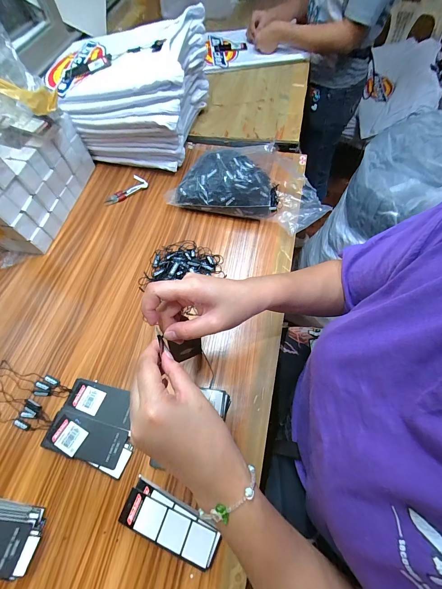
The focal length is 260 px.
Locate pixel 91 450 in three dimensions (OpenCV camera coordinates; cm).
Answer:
(-18.4, 22.2, 36.9)

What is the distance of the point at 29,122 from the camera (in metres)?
0.488

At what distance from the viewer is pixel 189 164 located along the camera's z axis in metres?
0.658

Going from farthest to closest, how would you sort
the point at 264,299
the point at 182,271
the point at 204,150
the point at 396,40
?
the point at 396,40
the point at 204,150
the point at 182,271
the point at 264,299

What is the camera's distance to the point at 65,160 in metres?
0.560

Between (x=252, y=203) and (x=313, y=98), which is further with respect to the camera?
(x=313, y=98)

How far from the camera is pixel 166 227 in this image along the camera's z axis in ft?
1.842

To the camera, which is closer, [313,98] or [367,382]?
[367,382]

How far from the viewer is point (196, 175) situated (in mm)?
547

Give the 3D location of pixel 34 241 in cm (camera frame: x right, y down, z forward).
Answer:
(-37.1, -10.6, 51.3)

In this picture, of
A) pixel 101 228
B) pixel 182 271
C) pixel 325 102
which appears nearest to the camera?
pixel 182 271

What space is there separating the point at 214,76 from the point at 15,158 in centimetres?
64.7

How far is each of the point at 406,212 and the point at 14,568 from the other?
91.8 centimetres

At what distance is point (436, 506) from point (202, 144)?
75.0 centimetres

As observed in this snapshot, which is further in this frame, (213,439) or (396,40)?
(396,40)

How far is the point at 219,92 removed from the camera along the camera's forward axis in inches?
30.29

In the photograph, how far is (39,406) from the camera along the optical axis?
0.405 m

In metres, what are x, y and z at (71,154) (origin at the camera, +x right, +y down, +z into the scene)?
(-0.332, -0.313, 0.577)

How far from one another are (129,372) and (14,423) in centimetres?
18.1

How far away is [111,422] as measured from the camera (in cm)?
38.5

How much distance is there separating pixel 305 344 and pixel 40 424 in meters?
0.458

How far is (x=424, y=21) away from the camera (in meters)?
1.348

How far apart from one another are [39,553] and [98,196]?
0.622m
